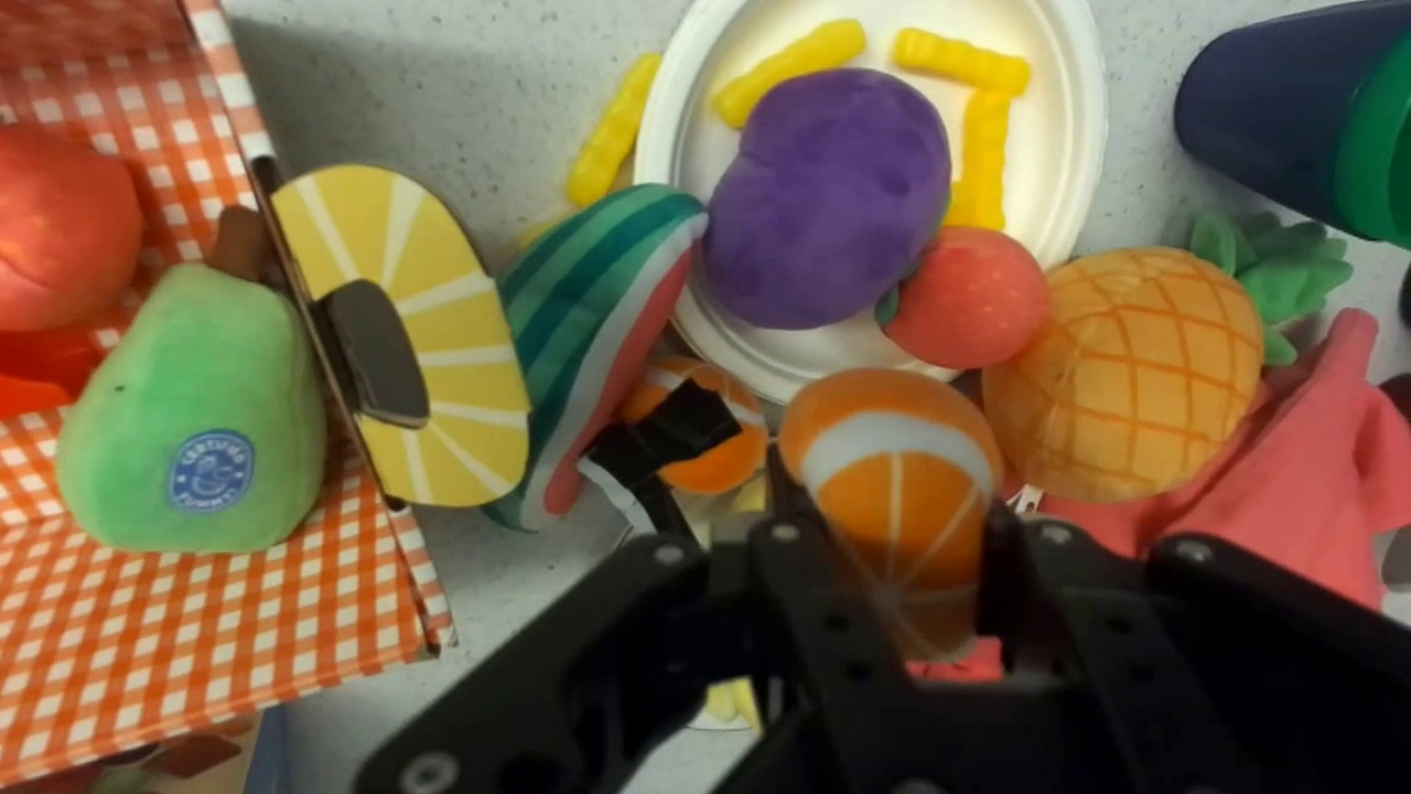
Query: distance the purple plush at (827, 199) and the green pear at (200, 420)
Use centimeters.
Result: 17.8
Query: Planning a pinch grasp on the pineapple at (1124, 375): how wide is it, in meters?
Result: 0.072
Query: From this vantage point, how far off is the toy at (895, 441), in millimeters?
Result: 145
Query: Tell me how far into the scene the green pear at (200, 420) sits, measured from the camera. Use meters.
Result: 0.209
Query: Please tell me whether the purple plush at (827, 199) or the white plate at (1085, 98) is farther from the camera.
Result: white plate
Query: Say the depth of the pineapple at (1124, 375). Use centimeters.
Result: 26.2
